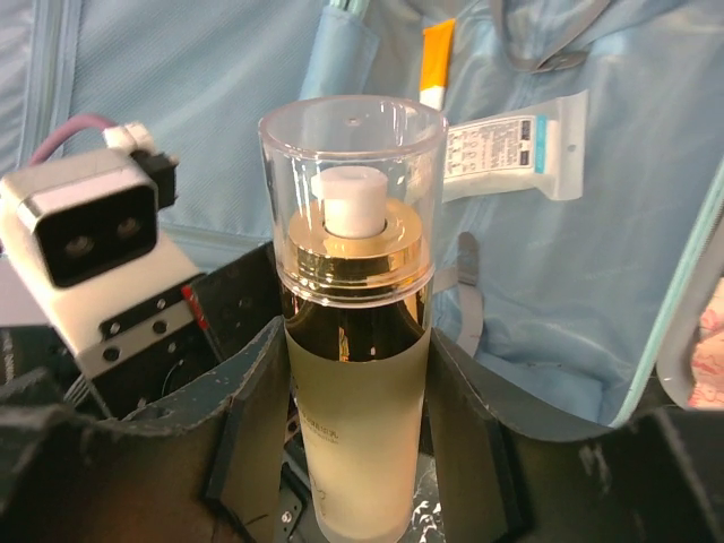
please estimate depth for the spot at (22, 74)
43.2 cm.
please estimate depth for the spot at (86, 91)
46.0 cm.
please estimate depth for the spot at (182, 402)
8.2 cm.
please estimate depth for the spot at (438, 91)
55.3 cm.
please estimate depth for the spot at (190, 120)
50.9 cm.
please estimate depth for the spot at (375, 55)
54.9 cm.
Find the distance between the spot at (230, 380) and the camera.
9.4 cm.
